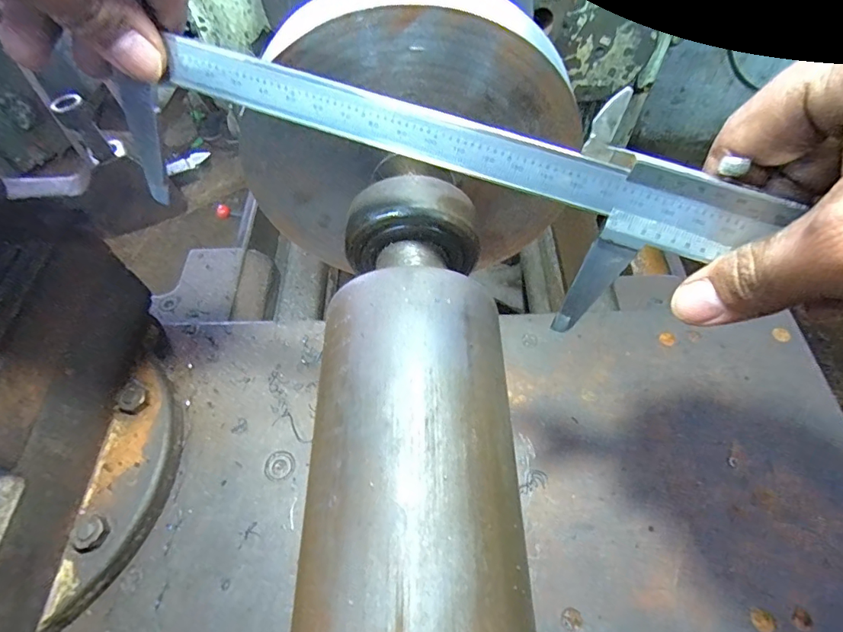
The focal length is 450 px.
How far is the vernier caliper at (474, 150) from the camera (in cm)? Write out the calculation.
Edges: (114, 80), (748, 242)
True size: about 23.0 cm
Size in the image = sqrt((748 - 114)^2 + (242 - 80)^2) = 654 px
Distance = focal length * true size / size in the image = 450 * 23.0 / 654 = 15.8 cm
